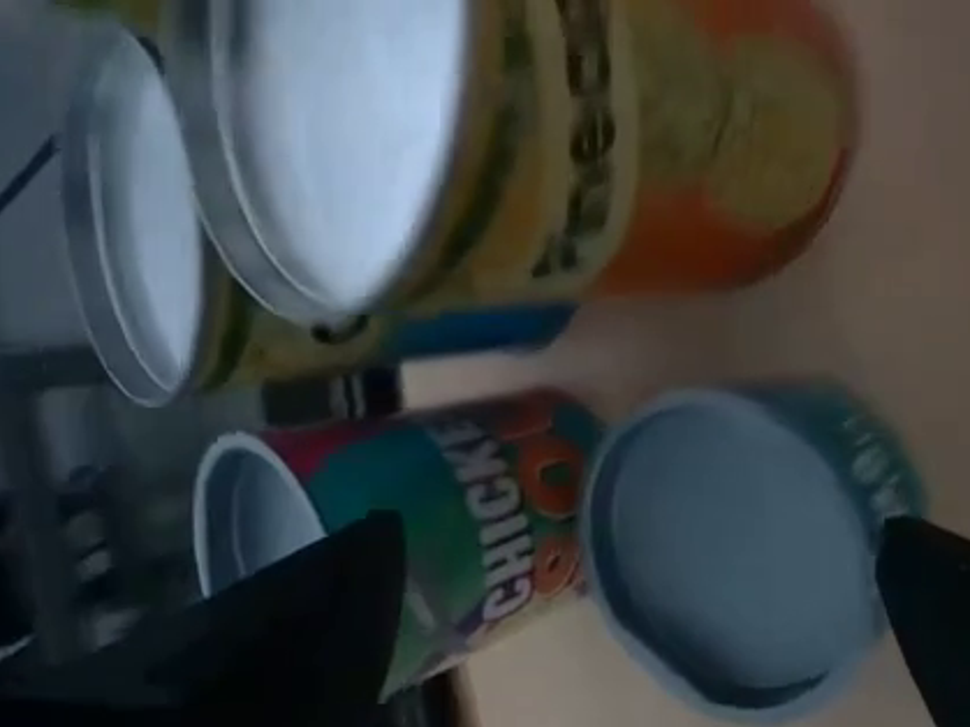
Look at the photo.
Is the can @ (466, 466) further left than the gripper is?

yes

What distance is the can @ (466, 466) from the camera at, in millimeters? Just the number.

149

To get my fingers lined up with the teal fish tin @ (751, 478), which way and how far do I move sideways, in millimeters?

right by 19

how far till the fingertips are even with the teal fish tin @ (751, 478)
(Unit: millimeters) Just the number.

29

